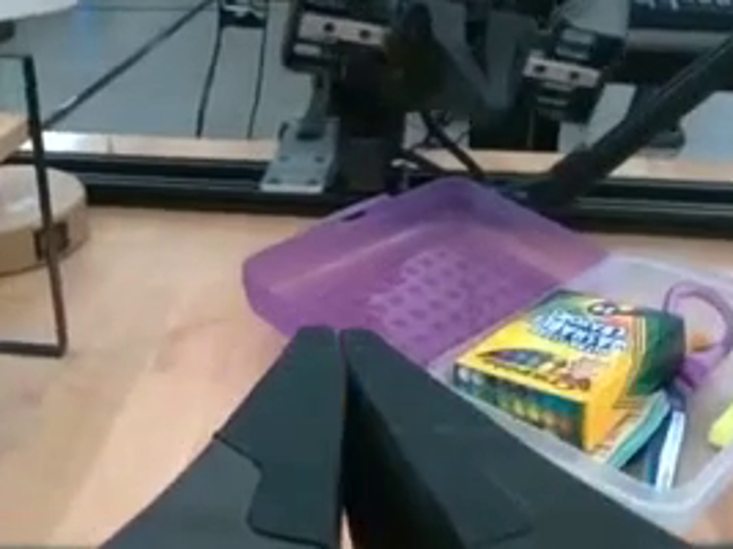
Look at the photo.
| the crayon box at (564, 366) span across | 0.08 meters |
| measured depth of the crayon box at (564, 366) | 0.42 meters |
